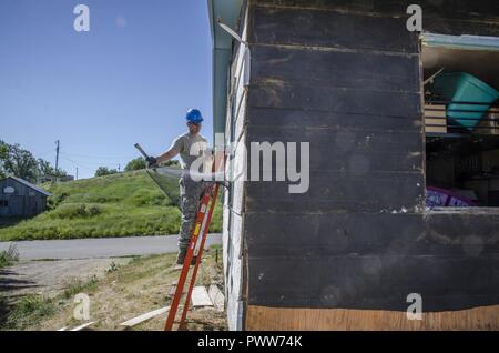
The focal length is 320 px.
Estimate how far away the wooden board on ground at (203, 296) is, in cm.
450.4
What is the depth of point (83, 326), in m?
3.760
